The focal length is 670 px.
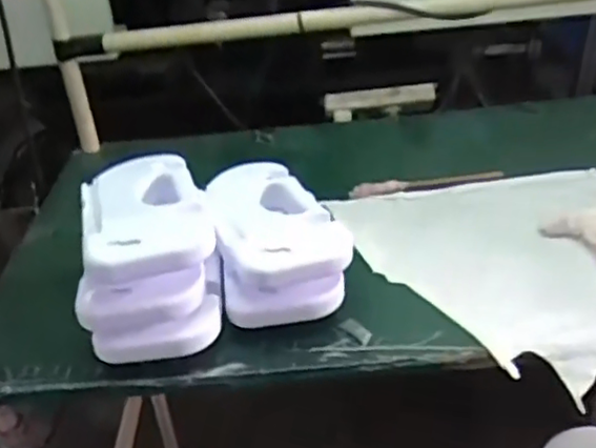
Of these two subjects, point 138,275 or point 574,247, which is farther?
point 574,247

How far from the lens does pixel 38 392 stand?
2.035 ft

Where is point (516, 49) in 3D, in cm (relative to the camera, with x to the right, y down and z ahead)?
(78.7, -62.6, 248.1)

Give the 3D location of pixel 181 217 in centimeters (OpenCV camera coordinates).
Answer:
(-11.2, -0.6, 64.4)

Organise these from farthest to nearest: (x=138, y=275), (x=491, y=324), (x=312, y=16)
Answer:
(x=312, y=16), (x=491, y=324), (x=138, y=275)

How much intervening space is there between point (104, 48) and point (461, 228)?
24.82 inches

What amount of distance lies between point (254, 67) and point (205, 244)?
23.94 inches

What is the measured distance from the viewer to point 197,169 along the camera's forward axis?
1126mm

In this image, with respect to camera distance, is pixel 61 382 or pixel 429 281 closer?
pixel 61 382

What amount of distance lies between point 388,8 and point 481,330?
0.531m

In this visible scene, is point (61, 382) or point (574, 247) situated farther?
point (574, 247)

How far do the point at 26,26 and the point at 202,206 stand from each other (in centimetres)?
61.8

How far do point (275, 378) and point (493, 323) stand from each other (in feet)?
0.711

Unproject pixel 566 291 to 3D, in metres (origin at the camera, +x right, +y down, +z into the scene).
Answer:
(0.266, 0.068, 0.677)

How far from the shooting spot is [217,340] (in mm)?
640

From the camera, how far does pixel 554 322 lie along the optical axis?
64.1 cm

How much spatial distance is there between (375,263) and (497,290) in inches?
5.24

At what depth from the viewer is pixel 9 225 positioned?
76.12 inches

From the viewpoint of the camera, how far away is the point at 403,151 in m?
1.111

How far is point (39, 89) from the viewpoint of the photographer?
1161 millimetres

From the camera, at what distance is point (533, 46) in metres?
2.497

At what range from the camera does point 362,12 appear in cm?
94.8

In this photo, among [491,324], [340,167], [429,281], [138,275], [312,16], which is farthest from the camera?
[340,167]
